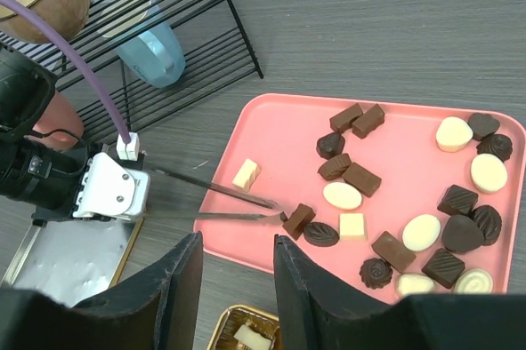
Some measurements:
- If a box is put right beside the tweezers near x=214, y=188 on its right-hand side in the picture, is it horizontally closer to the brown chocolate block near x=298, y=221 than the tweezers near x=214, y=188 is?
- yes
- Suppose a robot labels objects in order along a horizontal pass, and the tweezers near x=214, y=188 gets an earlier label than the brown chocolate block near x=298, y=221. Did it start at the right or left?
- left
